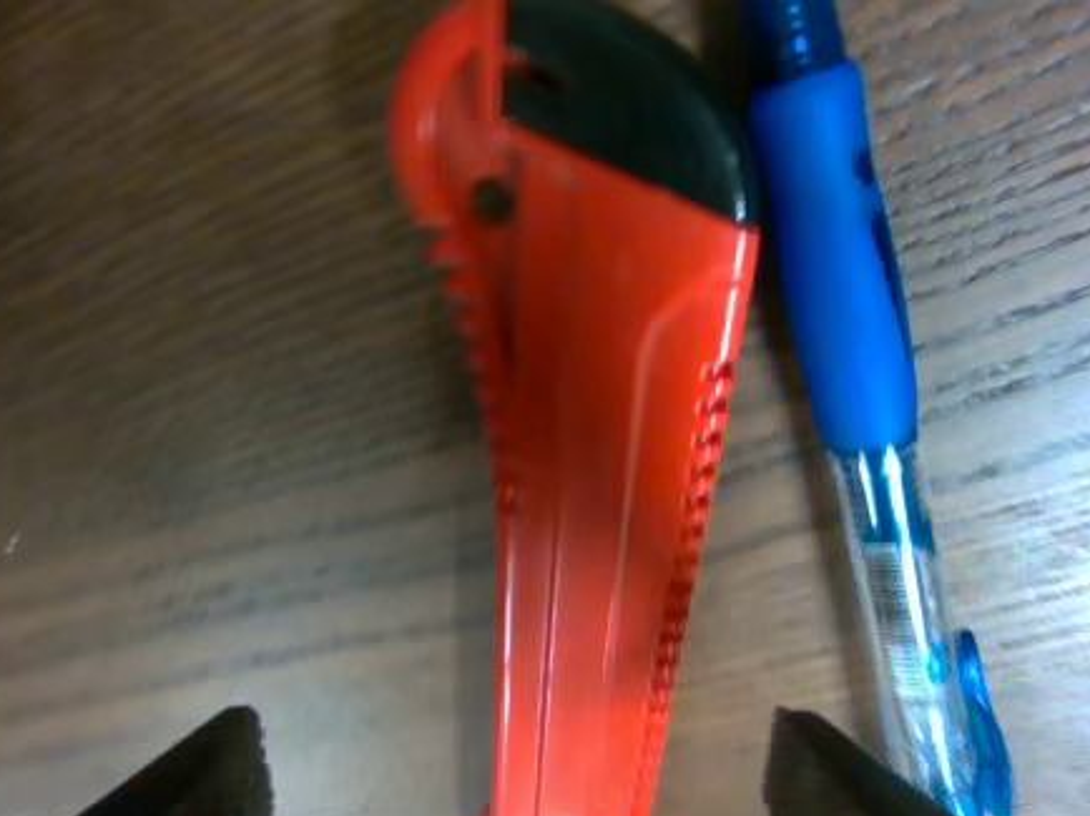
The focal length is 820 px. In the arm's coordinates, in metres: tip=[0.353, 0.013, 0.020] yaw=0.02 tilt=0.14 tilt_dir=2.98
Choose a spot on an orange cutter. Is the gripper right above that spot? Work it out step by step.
Orange cutter: pixel (566, 134)
Spot straight below the gripper: (537, 667)
Offset right in the picture ≈ 0.002 m
Offset up in the picture ≈ 0.067 m
Picture right, in the arm's axes = (cos(yaw), sin(yaw)) = (cos(0.02), sin(0.02)) = (1.000, 0.020)
Picture up, in the arm's axes = (-sin(yaw), cos(yaw)) = (-0.020, 1.000)
Move = offset right · picture right + offset up · picture up = 0.002 · (1.000, 0.020) + 0.067 · (-0.020, 1.000) = (0.001, 0.067) m
New position = tip + move = (0.353, 0.013) + (0.001, 0.067) = (0.354, 0.080) m
Distance to move = √(0.001² + 0.067²) = 0.067 m
Lined up (within 0.02 m)? 0.067 ≥ 0.02, so no
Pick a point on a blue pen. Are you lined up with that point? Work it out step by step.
Blue pen: pixel (812, 129)
Spot straight below the gripper: (537, 667)
Offset right in the picture ≈ 0.026 m
Offset up in the picture ≈ 0.067 m
Picture right, in the arm's axes = (cos(yaw), sin(yaw)) = (cos(0.02), sin(0.02)) = (1.000, 0.020)
Picture up, in the arm's axes = (-sin(yaw), cos(yaw)) = (-0.020, 1.000)
Move = offset right · picture right + offset up · picture up = 0.026 · (1.000, 0.020) + 0.067 · (-0.020, 1.000) = (0.025, 0.068) m
New position = tip + move = (0.353, 0.013) + (0.025, 0.068) = (0.378, 0.081) m
Distance to move = √(0.025² + 0.068²) = 0.072 m
Lined up (within 0.02 m)? 0.072 ≥ 0.02, so no
